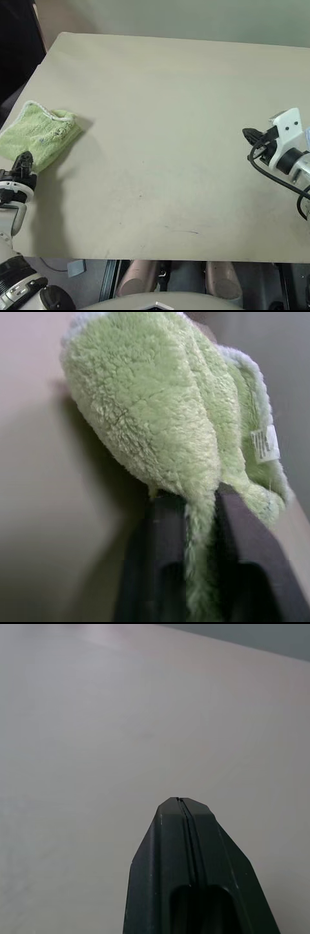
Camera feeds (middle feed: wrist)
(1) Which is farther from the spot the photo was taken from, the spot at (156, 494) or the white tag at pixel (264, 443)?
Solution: the white tag at pixel (264, 443)
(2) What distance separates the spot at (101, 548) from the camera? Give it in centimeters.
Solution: 10.1 cm
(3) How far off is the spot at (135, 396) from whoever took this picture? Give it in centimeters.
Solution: 8.2 cm
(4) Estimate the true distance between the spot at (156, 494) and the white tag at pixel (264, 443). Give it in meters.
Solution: 0.077 m
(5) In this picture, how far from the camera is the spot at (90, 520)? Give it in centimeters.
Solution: 10.4 cm
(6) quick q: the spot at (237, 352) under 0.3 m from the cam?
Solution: yep
